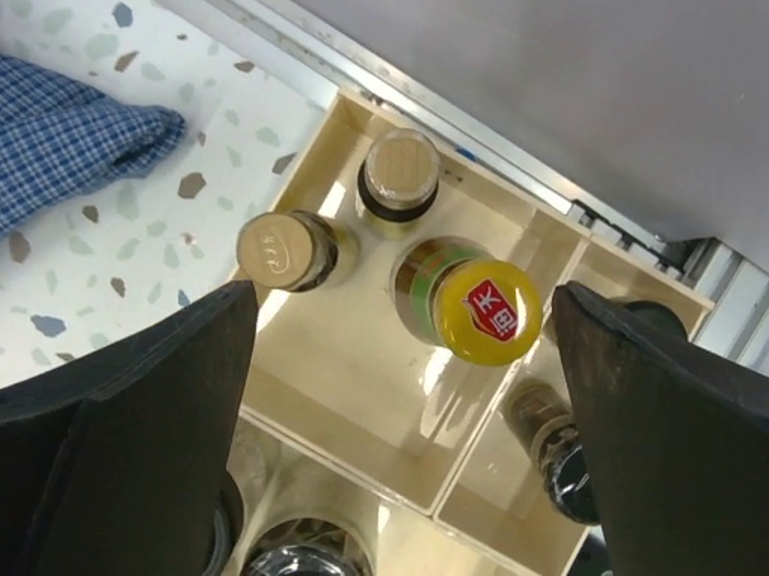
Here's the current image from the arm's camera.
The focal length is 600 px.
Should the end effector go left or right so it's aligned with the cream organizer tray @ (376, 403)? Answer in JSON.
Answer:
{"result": "left"}
